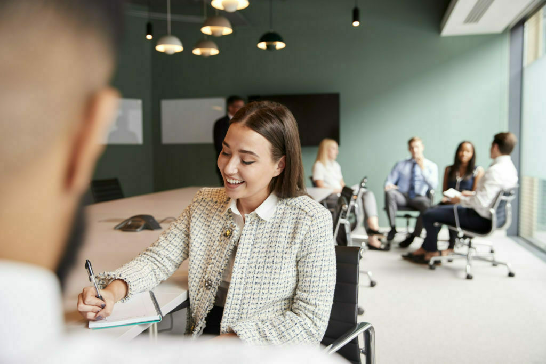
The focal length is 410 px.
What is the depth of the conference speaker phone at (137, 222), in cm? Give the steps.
Opposite edges: (113, 227), (159, 224)
True span parallel to the image plane ≈ 23.5 cm
Span in the image = √((159 − 113)² + (227 − 224)²) = 46 px
Distance from the camera = focal length × true span / span in the image = 410 × 23.5 / 46 = 209.5 cm
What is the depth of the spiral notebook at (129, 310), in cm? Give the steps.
Opposite edges: (88, 322), (161, 312)
True span parallel to the image plane ≈ 17.0 cm
Span in the image = √((161 − 88)² + (322 − 312)²) = 74 px
Distance from the camera = focal length × true span / span in the image = 410 × 17.0 / 74 = 94.2 cm
